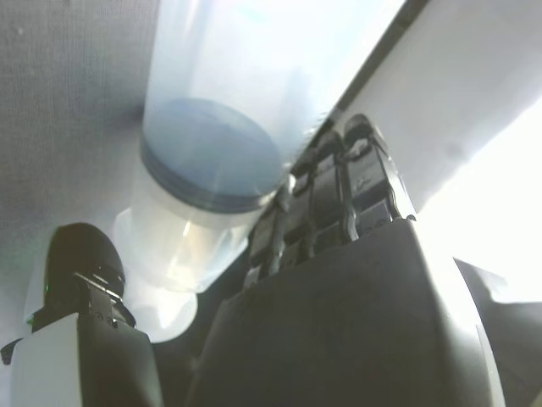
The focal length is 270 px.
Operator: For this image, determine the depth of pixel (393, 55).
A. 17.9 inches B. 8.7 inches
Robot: A. 17.9 inches
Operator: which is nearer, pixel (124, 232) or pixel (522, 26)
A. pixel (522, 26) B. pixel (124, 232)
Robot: B. pixel (124, 232)
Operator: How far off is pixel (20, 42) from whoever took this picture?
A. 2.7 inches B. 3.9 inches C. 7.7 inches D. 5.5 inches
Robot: A. 2.7 inches
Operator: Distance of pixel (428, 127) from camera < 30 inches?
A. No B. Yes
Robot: B. Yes
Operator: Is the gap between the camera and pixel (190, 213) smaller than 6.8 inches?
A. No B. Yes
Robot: B. Yes
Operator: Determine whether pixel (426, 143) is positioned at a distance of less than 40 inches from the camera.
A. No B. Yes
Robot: B. Yes
